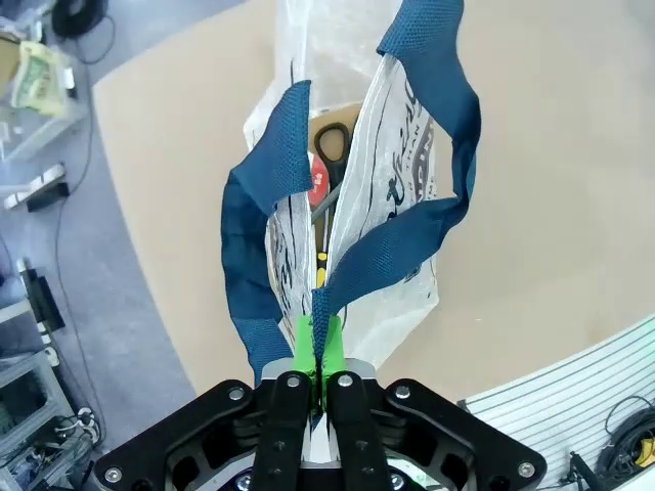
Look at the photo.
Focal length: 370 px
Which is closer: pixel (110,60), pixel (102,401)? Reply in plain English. Pixel (110,60), I think.
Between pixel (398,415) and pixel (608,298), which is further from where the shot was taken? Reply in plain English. Pixel (608,298) is further.
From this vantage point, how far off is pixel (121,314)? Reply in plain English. I'd say 144.5cm.
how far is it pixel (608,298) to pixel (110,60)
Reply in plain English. roughly 172.1cm
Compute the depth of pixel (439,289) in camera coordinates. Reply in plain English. It's 44.1cm away.
